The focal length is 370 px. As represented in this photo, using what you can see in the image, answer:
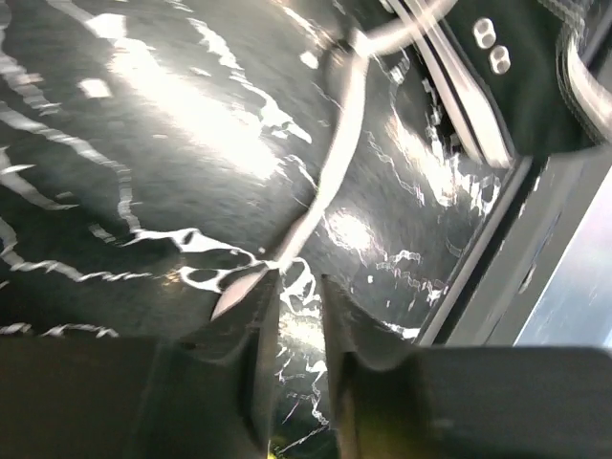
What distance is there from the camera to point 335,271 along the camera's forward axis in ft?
0.713

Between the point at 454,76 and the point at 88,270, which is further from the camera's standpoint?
the point at 454,76

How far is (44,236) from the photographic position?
0.132 m

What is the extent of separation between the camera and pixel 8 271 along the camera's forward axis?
128 millimetres

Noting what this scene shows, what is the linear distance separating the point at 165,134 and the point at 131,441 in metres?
0.134

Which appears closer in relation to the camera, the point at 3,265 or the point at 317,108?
the point at 3,265

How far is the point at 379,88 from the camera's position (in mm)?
197

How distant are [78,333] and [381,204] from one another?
0.165 m

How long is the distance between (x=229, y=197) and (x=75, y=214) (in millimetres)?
60

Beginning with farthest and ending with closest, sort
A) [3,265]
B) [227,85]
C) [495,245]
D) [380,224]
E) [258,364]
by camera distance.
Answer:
[495,245], [380,224], [227,85], [3,265], [258,364]

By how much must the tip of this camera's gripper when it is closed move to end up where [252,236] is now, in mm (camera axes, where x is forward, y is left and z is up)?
(31, 24, 17)

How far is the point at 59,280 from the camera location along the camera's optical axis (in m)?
0.138

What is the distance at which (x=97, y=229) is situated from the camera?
0.141 m

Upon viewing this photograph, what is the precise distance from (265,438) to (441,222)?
0.681 feet

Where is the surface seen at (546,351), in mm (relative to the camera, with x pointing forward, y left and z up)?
(35, -22, -11)

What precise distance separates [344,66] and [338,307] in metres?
0.129

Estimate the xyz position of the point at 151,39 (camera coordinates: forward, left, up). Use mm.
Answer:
(133, 56, 70)

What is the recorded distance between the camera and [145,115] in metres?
0.139

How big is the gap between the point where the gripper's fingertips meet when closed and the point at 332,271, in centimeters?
6.9

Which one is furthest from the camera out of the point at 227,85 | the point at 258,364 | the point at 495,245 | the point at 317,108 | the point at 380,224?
the point at 495,245

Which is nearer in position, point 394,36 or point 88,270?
point 88,270

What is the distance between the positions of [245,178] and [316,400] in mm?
155

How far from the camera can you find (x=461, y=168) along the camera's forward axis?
258 mm

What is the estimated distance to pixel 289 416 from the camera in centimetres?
23.1

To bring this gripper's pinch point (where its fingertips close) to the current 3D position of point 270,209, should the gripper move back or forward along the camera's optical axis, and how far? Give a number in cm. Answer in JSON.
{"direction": "forward", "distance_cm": 3.2}

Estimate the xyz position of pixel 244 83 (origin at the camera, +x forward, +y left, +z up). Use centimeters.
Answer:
(15.6, 2.7, 6.3)

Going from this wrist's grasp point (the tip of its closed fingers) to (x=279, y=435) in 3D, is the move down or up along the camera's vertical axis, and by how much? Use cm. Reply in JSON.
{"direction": "down", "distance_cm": 10.7}
